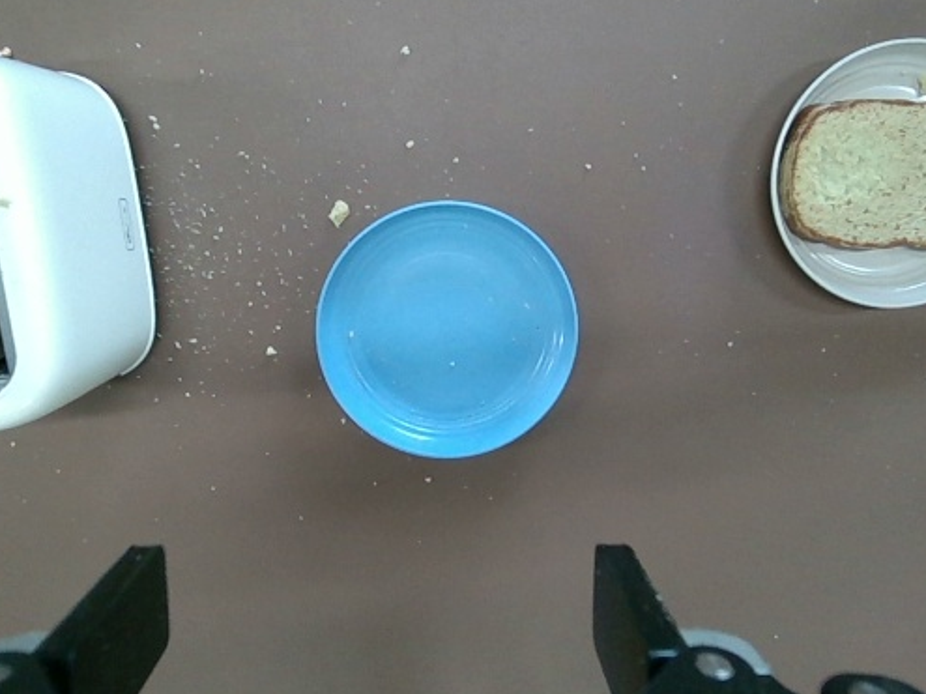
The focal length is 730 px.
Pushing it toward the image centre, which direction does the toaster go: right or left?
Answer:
right
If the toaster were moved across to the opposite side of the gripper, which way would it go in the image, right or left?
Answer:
right
